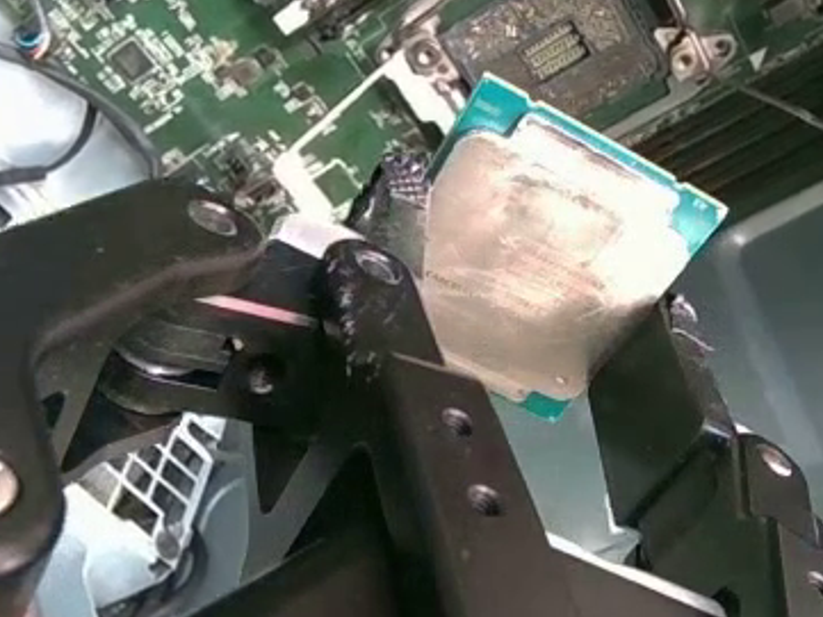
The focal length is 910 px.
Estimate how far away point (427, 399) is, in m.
0.088
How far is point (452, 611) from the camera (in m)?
0.067
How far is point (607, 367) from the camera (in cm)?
15.3
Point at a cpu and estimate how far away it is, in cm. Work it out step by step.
Location: (564, 253)
Edges: (428, 193), (634, 311)
Size in pixels = sqrt((634 - 428)**2 + (311 - 193)**2) = 237 px
Physical size ~ 3.9 cm
Distance = focal length * physical size / size in pixels = 910 * 3.9 / 237 = 15.0 cm
